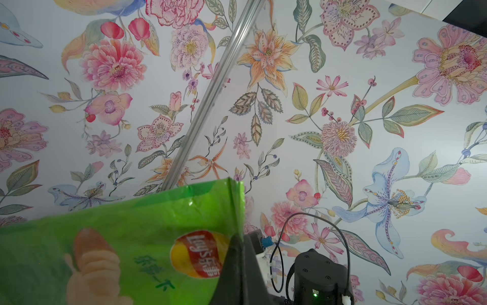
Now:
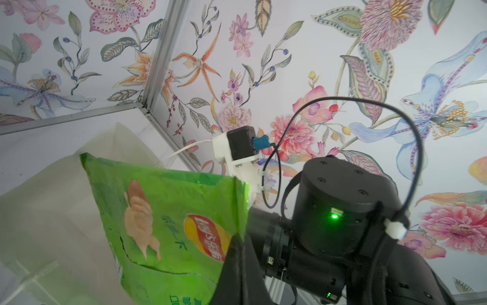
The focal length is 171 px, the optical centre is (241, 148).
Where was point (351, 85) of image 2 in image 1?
[325, 179]
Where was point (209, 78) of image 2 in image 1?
[218, 173]
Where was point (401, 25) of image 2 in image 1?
[346, 143]
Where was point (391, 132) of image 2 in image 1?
[364, 213]
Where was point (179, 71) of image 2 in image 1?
[194, 168]
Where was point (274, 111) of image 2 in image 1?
[272, 198]
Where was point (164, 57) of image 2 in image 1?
[183, 158]
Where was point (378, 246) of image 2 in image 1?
out of view
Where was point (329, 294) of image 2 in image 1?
out of view
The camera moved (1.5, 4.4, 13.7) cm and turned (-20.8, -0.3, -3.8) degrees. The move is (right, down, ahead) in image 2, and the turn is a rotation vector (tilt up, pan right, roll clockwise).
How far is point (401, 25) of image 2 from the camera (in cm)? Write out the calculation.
Match in image 1: (346, 143)
Lens distortion: small, but non-square pixels can throw off triangulation
Depth ≈ 31.1 cm
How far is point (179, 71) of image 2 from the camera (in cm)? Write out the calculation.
Match in image 1: (194, 168)
Lens distortion: small, but non-square pixels can throw off triangulation
Depth ≈ 59.7 cm
